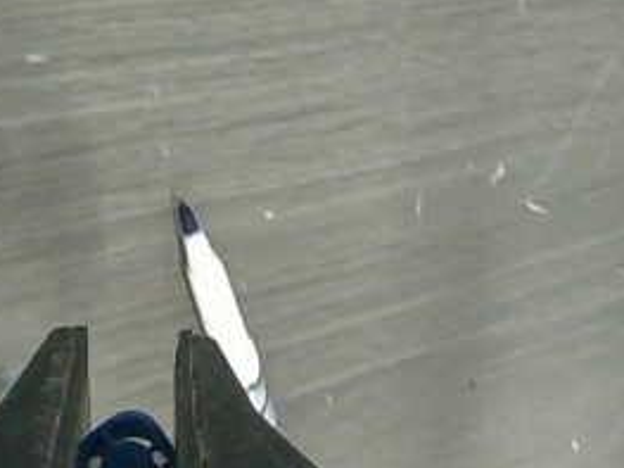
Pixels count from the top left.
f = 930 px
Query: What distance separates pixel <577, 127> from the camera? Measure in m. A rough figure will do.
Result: About 0.26 meters.
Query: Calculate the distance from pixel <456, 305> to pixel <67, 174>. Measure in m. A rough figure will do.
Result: About 0.12 meters.
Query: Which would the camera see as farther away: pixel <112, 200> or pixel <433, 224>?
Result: Pixel <433, 224>.
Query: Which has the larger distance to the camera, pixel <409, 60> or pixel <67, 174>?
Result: Pixel <409, 60>.
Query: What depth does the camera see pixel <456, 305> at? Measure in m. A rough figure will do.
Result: About 0.25 meters.
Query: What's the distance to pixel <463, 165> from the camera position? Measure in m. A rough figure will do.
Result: About 0.24 meters.
